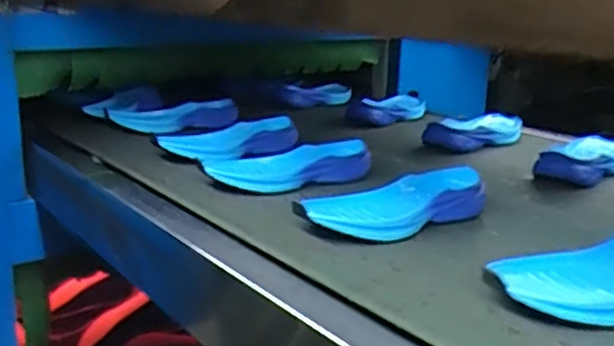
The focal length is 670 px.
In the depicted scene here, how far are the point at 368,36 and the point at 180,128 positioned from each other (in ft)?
1.634

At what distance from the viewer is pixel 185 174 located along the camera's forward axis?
32.03 inches

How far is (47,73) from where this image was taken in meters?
0.918

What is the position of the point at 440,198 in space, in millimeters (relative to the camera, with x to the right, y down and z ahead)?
(138, 27, 692)

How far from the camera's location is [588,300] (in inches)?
19.81

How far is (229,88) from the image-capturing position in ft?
3.938

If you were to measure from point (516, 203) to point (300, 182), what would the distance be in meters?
0.251

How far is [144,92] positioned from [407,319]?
724 mm

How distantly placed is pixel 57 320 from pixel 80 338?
7.0 centimetres

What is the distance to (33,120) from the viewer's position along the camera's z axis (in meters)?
0.856

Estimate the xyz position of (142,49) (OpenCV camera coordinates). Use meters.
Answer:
(-0.254, -0.190, 1.025)

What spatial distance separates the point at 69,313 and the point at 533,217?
0.836m

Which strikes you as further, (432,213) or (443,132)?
(443,132)

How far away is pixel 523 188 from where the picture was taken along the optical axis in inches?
32.48

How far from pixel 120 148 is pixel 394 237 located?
419 millimetres

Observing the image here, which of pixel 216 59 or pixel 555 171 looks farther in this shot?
pixel 216 59

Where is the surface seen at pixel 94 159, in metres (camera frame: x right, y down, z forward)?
(-0.278, -0.017, 0.869)

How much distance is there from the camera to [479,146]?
3.334ft

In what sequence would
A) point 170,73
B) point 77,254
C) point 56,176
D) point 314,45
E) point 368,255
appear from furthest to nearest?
point 314,45, point 170,73, point 77,254, point 56,176, point 368,255

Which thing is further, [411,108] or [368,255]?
[411,108]

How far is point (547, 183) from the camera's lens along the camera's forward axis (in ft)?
2.816

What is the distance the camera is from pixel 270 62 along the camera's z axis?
121.9 cm

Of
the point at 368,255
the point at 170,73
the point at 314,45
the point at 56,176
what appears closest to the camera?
the point at 368,255
